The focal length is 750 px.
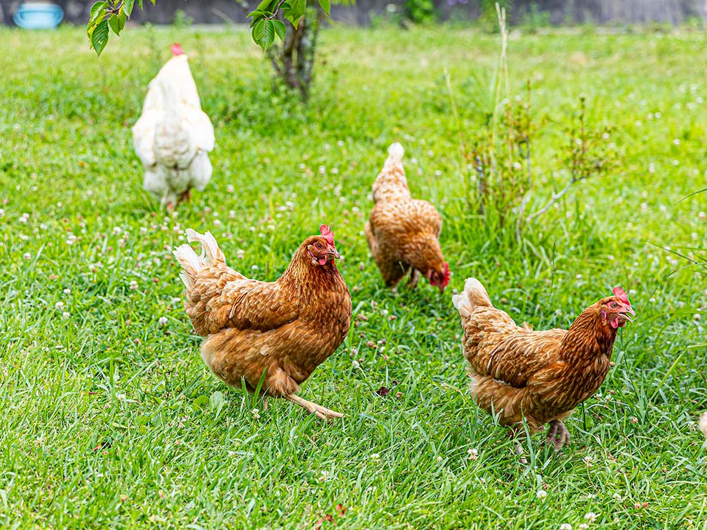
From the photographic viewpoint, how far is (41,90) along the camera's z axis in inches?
339

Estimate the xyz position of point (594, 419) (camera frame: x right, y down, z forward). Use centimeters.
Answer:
(122, 78, 383)

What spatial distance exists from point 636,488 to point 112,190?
4556 mm

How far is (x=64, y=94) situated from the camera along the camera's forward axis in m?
8.50

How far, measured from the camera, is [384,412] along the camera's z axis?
12.0 feet

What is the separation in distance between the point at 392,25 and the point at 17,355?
13412 millimetres

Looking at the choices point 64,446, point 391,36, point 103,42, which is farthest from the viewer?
point 391,36

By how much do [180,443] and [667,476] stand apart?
2156 mm

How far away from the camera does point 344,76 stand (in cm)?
1047

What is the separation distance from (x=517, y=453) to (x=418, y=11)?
565 inches

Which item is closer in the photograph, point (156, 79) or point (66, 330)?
point (66, 330)

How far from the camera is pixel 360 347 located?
4.30 metres

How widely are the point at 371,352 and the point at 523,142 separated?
2.02 metres

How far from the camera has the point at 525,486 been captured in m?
3.20

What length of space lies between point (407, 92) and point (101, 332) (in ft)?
21.4

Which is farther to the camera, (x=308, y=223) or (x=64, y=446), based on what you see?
(x=308, y=223)

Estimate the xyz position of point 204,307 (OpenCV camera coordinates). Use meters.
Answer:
(-0.74, 0.21, 3.70)

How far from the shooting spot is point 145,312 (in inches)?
173

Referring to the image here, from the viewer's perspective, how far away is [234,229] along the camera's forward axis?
5517mm

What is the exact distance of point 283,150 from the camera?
7.35 meters

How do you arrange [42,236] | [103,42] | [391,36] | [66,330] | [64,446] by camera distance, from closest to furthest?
[103,42], [64,446], [66,330], [42,236], [391,36]

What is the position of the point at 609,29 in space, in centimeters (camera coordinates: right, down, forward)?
(539, -496, 1587)

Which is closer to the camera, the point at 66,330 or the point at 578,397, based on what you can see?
the point at 578,397
